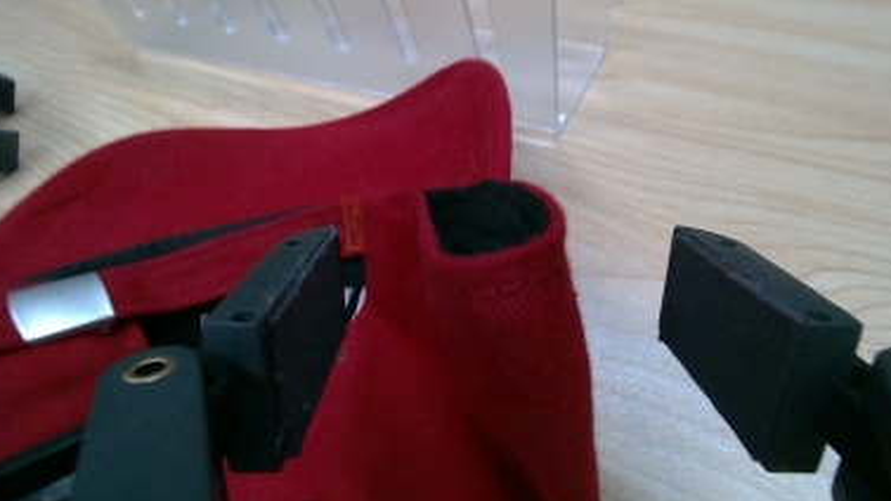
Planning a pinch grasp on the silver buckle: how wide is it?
About 0.8 inches.
